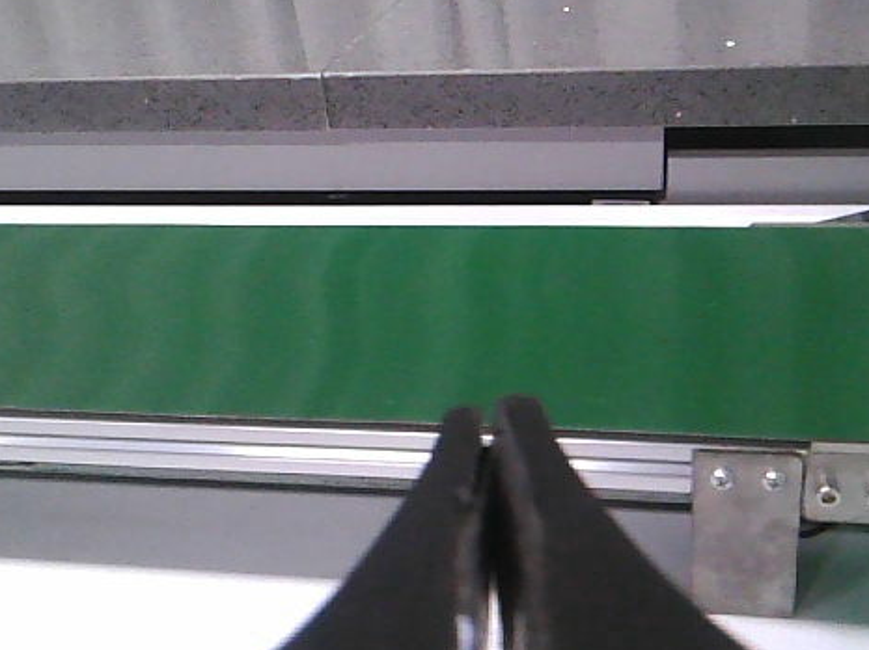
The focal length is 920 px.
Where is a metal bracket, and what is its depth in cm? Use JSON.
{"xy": [746, 494], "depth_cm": 29.3}
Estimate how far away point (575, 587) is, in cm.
7.3
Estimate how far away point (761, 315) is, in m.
0.35
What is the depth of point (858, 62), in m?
0.55
